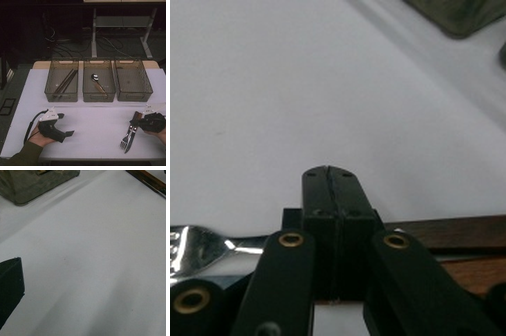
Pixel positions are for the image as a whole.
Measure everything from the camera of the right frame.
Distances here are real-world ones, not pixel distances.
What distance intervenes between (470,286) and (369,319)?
67 mm

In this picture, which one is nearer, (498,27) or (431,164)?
(431,164)

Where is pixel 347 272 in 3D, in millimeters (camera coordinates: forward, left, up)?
(76, -2, -26)

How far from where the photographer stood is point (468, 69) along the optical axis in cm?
18.5

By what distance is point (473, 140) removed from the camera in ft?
0.532

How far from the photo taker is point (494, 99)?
175 mm

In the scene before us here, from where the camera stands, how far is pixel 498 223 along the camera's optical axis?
137 millimetres

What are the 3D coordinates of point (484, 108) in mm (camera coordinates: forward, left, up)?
(172, -76, 31)

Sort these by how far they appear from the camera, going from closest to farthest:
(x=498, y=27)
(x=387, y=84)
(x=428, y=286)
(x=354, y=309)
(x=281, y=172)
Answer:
(x=428, y=286), (x=354, y=309), (x=281, y=172), (x=387, y=84), (x=498, y=27)

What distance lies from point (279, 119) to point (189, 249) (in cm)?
8.2

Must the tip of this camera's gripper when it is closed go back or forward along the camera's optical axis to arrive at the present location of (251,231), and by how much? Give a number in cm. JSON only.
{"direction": "forward", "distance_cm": 2.4}

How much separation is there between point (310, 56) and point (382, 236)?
0.146m

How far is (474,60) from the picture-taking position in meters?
0.188

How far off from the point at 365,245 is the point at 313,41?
15.8 cm

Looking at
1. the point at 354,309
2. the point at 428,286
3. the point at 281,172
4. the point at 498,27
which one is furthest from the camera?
the point at 498,27

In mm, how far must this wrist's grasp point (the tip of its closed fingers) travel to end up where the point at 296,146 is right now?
53

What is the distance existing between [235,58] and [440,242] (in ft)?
0.520

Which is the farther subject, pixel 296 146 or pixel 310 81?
pixel 310 81

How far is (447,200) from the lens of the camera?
0.482ft

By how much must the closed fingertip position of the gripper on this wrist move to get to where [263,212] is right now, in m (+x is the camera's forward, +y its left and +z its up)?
(0.029, 0.029, -0.012)

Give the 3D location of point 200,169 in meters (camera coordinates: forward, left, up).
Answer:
(0.151, 0.072, -0.001)

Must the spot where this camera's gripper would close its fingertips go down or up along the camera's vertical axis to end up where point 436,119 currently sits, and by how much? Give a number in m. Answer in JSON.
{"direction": "up", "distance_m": 0.034}

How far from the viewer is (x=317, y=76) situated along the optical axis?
0.181 m

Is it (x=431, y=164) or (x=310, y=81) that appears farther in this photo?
(x=310, y=81)

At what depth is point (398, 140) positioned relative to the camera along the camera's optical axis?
0.529 feet

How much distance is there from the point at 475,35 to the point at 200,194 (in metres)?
0.186

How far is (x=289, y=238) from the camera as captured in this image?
0.226 feet
